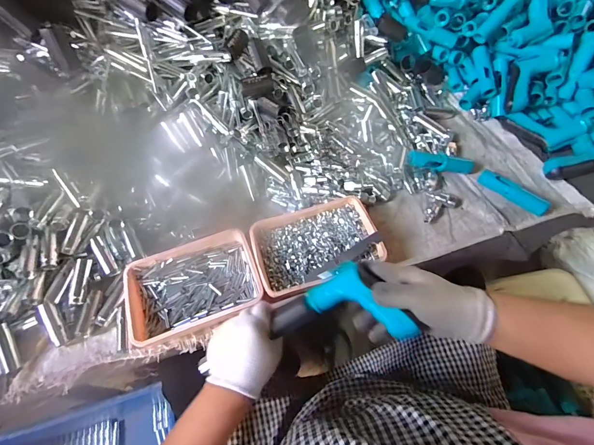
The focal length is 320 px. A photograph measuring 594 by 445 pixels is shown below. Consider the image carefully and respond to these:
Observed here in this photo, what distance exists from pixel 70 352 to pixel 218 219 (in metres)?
0.303

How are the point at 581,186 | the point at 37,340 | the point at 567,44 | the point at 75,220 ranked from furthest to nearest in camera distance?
the point at 567,44 > the point at 581,186 > the point at 75,220 > the point at 37,340

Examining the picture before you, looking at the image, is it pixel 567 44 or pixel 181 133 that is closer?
pixel 181 133

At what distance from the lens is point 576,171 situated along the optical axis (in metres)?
0.594

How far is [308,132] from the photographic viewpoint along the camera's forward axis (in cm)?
62.1

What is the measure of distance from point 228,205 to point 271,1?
1.299 feet

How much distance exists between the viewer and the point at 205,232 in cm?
58.5

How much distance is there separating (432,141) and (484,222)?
0.662 ft

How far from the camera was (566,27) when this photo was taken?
2.244ft

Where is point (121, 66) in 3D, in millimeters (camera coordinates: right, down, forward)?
(-321, -284, 586)

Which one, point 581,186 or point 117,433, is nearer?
point 581,186

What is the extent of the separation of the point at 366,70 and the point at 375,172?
0.291 metres

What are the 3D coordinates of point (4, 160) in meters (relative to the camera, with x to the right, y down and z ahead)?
(-0.448, -0.095, 0.491)

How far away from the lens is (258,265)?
0.507 meters

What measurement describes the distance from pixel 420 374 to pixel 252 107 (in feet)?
1.939

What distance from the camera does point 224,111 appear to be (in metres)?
0.622

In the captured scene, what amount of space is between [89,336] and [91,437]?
35.4cm

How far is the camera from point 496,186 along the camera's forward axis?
0.597m

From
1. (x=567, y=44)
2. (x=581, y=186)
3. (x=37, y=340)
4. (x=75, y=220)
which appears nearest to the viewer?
(x=37, y=340)

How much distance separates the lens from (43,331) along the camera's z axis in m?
0.482

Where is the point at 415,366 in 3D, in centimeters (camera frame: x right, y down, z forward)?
(22.1, 27.0, 60.0)

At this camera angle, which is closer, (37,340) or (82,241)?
(37,340)

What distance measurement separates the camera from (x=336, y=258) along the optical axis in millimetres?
530
